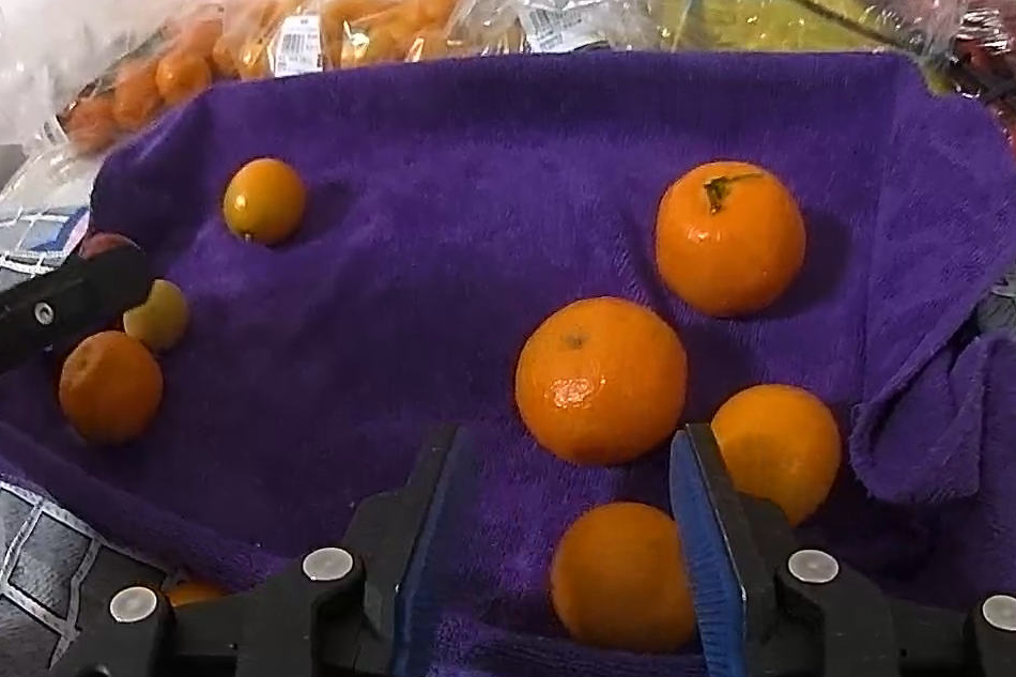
If a text caption were centered exactly between the yellow-green fruit at x=156, y=324 and the small orange at x=601, y=373, on which side of the caption would the yellow-green fruit at x=156, y=324 be: right or left?
Options: right | left

left

Suppose the small orange at x=601, y=373 stays put and the yellow-green fruit at x=156, y=324 is blown toward it. Would the yellow-green fruit at x=156, y=324 drift to the right in the photo?
Options: no | yes

yes

